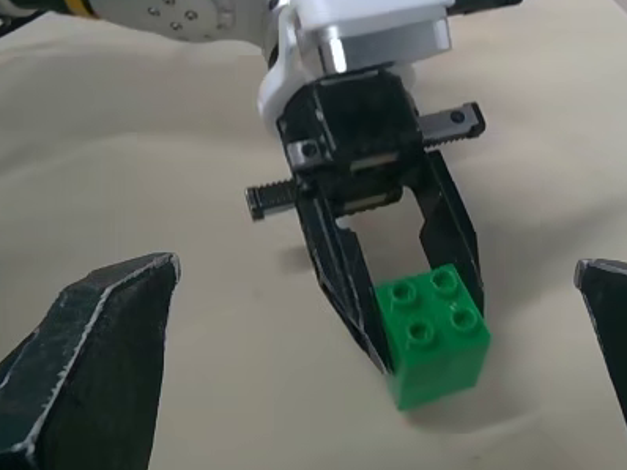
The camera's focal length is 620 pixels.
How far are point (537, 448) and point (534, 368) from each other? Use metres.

Roughly 0.030 metres

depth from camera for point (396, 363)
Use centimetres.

Roughly 19.9 centimetres

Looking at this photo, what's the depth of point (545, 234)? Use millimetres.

Roughly 265 millimetres

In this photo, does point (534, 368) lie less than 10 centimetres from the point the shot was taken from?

No

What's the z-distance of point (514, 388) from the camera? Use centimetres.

Roughly 22.6 centimetres

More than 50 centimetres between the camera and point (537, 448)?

No

